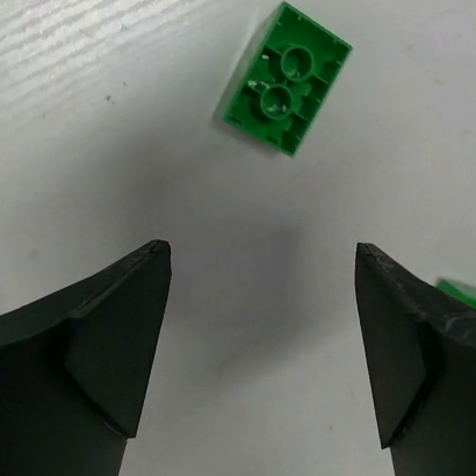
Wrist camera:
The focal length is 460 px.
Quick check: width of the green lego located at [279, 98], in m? 0.031m
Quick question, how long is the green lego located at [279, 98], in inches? 1.9in
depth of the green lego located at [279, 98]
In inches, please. 7.0in
